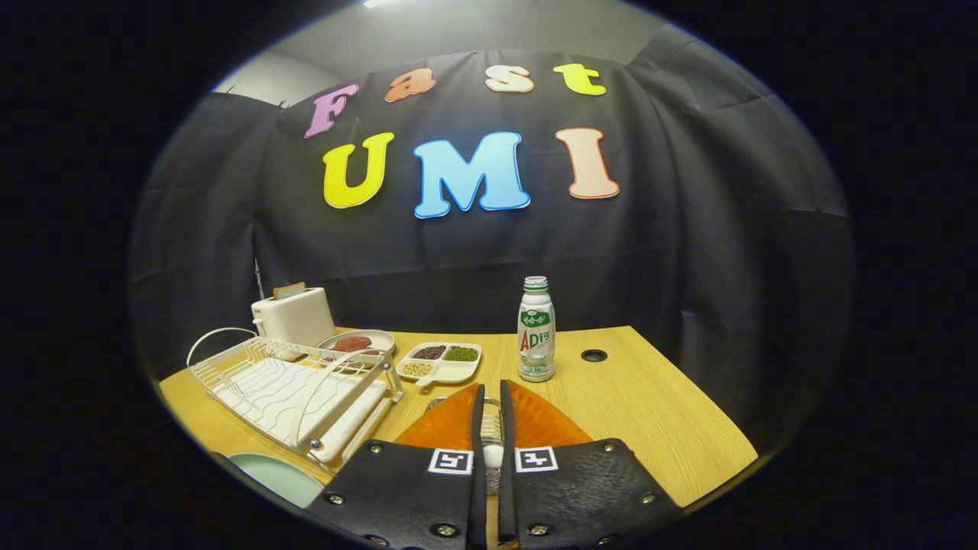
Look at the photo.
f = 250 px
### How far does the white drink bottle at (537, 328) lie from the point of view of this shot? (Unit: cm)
36.4

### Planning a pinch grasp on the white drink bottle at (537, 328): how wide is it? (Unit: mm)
58

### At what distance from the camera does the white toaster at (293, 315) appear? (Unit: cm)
44.3

